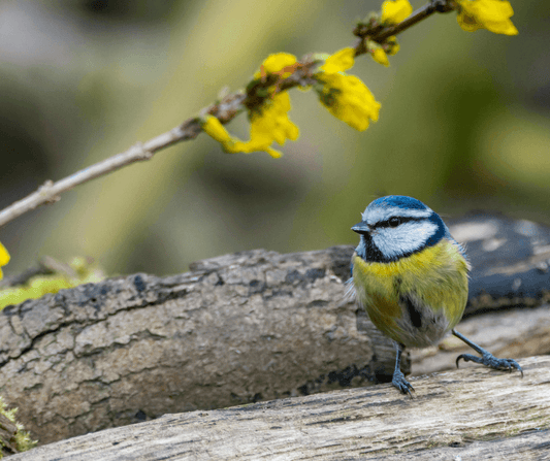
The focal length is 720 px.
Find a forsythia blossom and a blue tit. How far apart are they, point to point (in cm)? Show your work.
Forsythia blossom: at (263, 117), depth ≈ 27.8 cm
Blue tit: at (413, 280), depth ≈ 29.6 cm
Gap across the image ≈ 8.9 cm
Depth gap = 29.6 − 27.8 = 1.8 cm
Straight-line distance = √(gap across the image² + depth gap²) = √(8.9² + 1.8²) = 9.1 cm
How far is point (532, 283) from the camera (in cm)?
37.7
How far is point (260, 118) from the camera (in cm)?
27.8
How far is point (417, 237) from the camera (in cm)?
30.1
